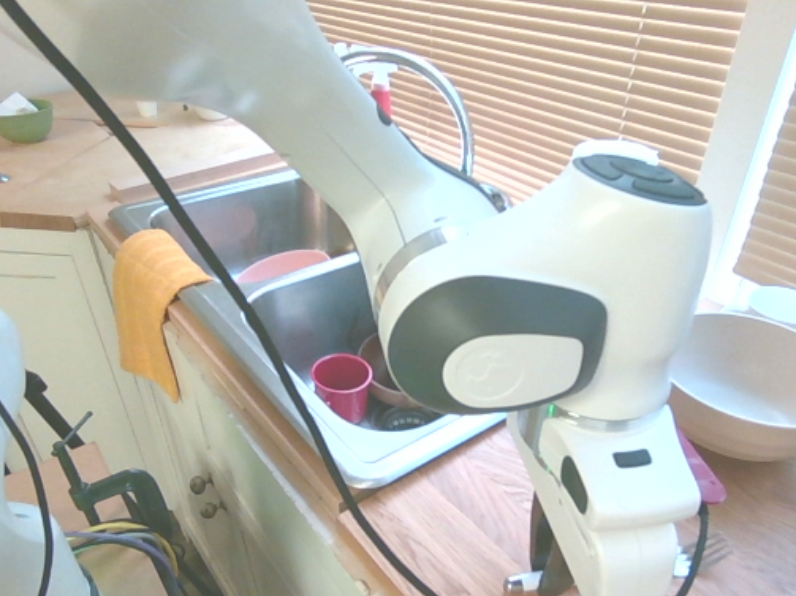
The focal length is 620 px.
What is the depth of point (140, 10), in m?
0.203
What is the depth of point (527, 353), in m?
0.298
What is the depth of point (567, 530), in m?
0.405
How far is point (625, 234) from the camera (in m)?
0.292
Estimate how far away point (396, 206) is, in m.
0.372
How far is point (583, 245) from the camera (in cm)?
29.6
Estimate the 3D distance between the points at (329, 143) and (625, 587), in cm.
29.9
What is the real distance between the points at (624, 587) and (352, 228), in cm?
26.4
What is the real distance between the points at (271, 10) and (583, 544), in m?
0.331
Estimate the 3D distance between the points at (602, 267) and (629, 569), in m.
0.170
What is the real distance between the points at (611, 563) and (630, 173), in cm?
20.7
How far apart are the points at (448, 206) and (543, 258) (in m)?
0.077
